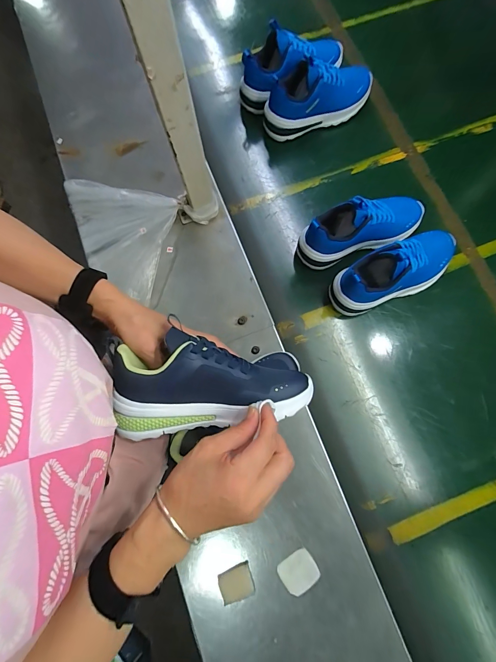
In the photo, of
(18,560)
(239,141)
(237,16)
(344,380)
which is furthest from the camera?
(237,16)

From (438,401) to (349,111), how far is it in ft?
1.927

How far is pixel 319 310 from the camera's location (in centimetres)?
55.7

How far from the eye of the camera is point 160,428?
1.084ft

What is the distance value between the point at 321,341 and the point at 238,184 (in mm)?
362

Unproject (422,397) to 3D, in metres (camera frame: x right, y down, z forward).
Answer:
(0.295, 0.112, 0.525)

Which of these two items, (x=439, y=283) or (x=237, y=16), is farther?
(x=237, y=16)

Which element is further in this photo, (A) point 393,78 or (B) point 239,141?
(A) point 393,78

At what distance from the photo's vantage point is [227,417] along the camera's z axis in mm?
340

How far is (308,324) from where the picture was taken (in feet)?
1.810

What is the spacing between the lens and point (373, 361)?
0.539m

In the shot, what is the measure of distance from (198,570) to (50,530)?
1.104ft

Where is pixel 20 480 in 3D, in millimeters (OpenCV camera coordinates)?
(-138, 90, 188)

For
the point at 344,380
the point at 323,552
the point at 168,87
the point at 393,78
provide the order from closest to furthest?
the point at 168,87 → the point at 323,552 → the point at 344,380 → the point at 393,78

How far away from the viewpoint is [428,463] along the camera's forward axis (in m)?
0.500

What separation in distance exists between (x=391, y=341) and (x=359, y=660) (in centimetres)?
46.1

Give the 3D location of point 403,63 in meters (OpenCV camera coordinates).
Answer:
(0.402, -0.693, 0.805)

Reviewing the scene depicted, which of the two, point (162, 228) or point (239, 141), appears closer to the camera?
point (162, 228)

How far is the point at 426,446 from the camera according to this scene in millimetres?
506

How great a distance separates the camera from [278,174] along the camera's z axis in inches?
25.84

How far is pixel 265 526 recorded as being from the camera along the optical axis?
462 millimetres

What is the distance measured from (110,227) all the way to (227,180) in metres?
0.249

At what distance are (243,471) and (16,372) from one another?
0.176 meters
